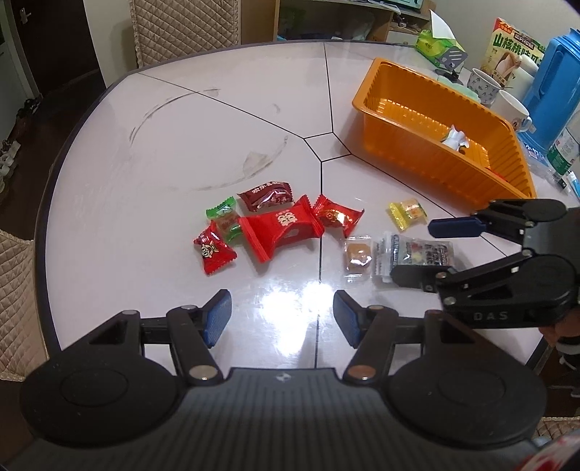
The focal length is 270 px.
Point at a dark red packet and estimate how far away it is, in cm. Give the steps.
Position in the image: (266, 196)
Endpoints: (242, 201), (291, 189)
Span in the image = sqrt((291 - 242)^2 + (201 - 189)^2) = 50 px
Physical span: about 5.0 cm
Depth = focal length * physical span / span in the image = 270 * 5.0 / 50 = 27.0 cm
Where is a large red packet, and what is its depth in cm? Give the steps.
Position in the image: (279, 230)
Endpoints: (248, 242), (313, 212)
Span in the image = sqrt((313 - 248)^2 + (242 - 212)^2) = 72 px
Physical span: about 6.2 cm
Depth = focal length * physical span / span in the image = 270 * 6.2 / 72 = 23.2 cm
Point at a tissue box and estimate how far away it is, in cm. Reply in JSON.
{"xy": [435, 44], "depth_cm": 53.5}
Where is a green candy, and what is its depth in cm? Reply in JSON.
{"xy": [225, 217], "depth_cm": 23.8}
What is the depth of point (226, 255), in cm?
22.3
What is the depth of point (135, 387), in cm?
4.9
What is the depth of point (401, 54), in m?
0.573
